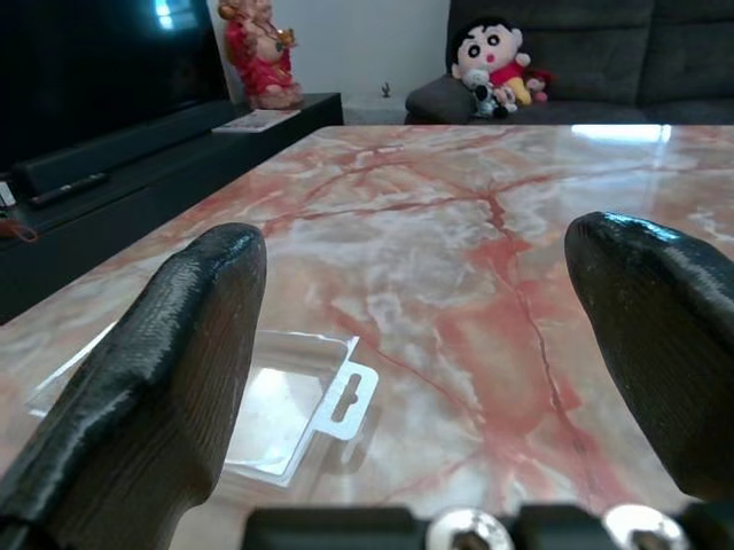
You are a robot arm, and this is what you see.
Prompt: Which has the larger distance to the camera, pixel (545,351) or pixel (237,395)?
Response: pixel (545,351)

Prompt: What's the z-distance of pixel (404,304) from the camera?
Response: 34.4 cm

Prompt: Quick one: depth of pixel (582,273)?
Response: 9.6 cm

Prompt: From where this photo was taken, how far away is pixel (405,277)?
Response: 37.5 cm

Prompt: What depth would a depth sensor at the camera report for pixel (279,322)?
Response: 34.0 cm

Prompt: I want to know how far pixel (384,444) is from the camera.
Response: 24.0 cm

